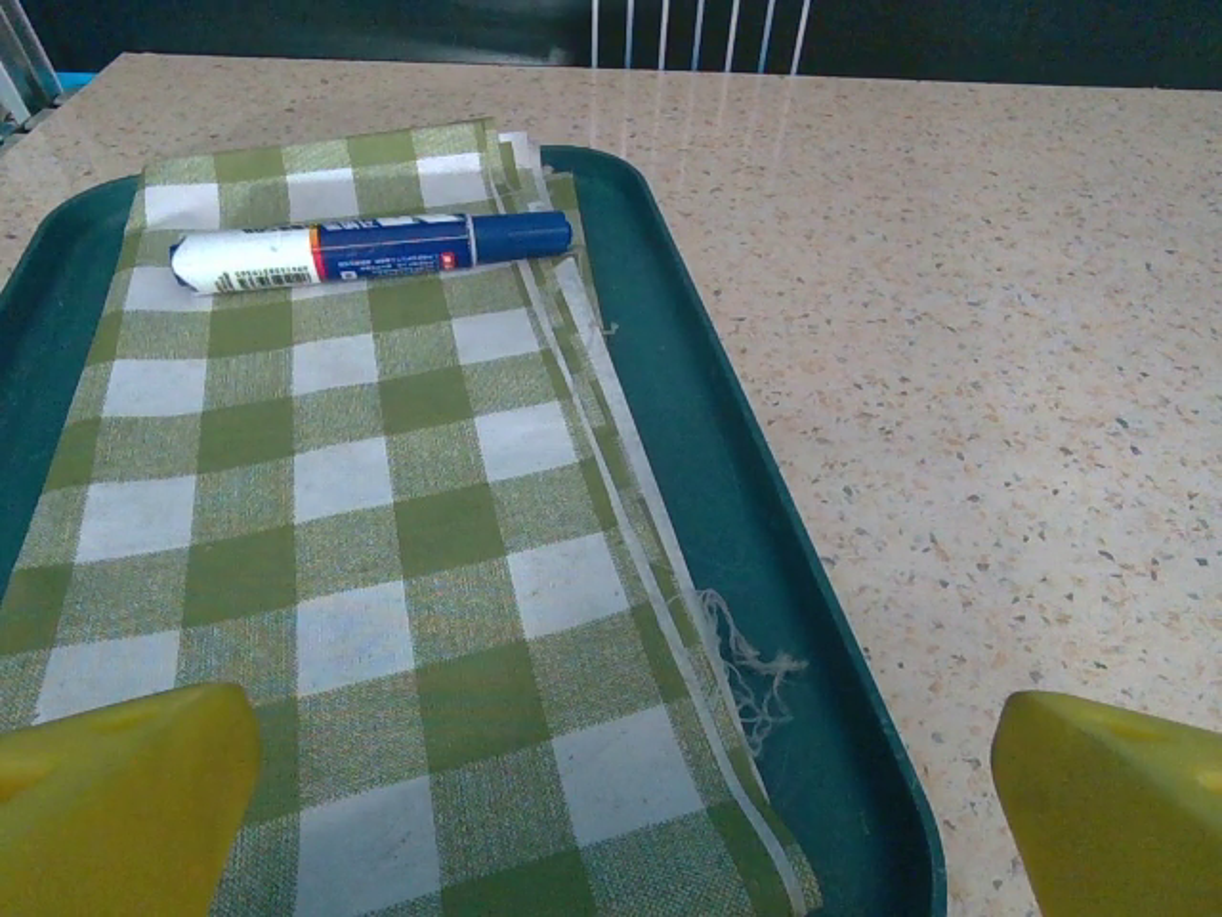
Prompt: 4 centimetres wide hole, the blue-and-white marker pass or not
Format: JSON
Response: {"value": true}

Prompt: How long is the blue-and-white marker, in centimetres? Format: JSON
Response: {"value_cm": 12.9}

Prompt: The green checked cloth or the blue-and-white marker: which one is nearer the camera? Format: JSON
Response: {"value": "green checked cloth"}

